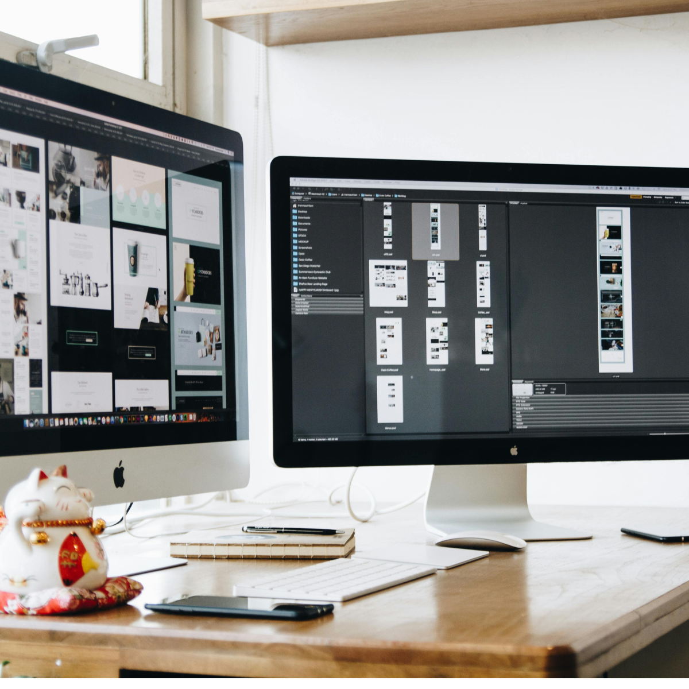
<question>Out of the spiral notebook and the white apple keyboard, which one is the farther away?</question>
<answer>It's the spiral notebook.</answer>
